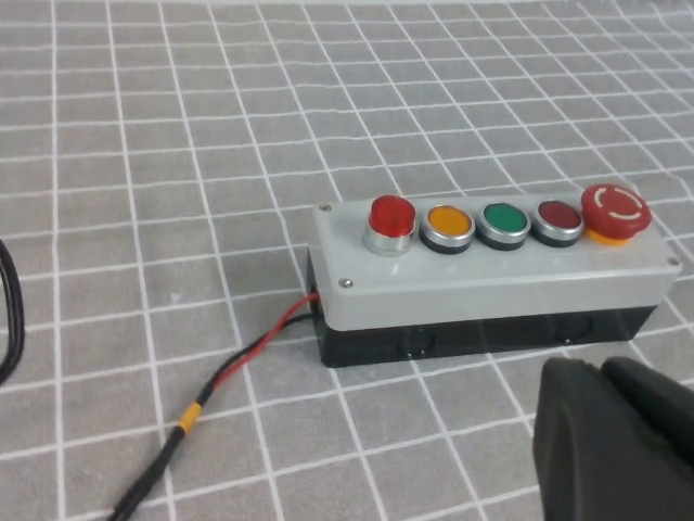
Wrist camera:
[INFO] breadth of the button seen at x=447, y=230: 27 mm
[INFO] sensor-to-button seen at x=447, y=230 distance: 348 mm
